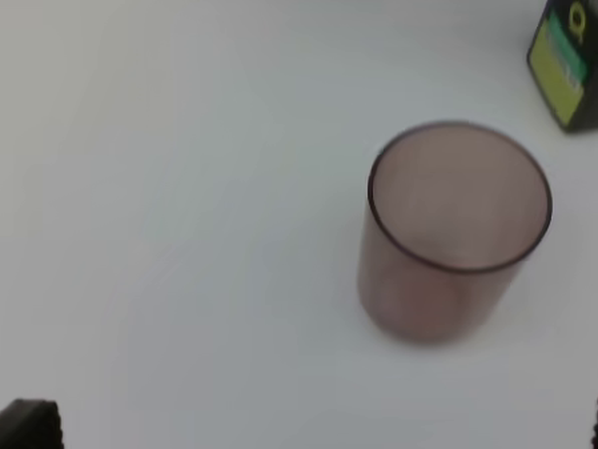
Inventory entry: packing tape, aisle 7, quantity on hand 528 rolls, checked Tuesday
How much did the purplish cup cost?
The photo can't tell us what the cup cost.
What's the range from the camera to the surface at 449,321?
Maybe 32.9 centimetres.
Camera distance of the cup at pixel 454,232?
Somewhere near 36.9 centimetres.
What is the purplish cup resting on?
A white surface
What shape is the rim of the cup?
Round
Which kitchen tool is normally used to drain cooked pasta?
A colander
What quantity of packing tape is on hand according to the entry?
528 rolls
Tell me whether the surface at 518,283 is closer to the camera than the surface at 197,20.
yes
